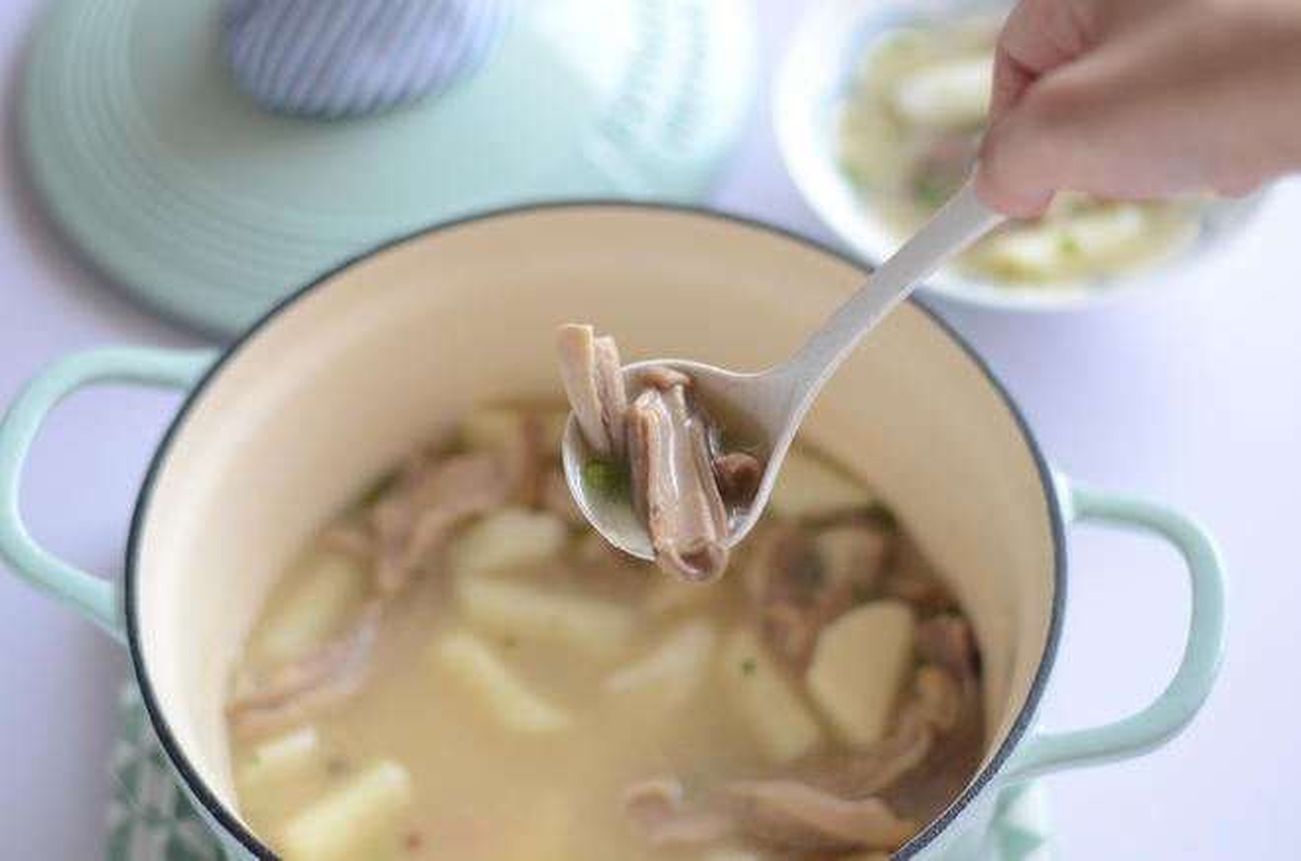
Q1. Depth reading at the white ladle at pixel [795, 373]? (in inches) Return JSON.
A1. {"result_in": 21.5}

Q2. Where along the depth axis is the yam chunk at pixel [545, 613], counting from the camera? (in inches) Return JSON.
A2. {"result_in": 25.3}

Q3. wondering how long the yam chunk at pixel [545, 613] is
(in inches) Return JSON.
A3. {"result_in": 2.1}

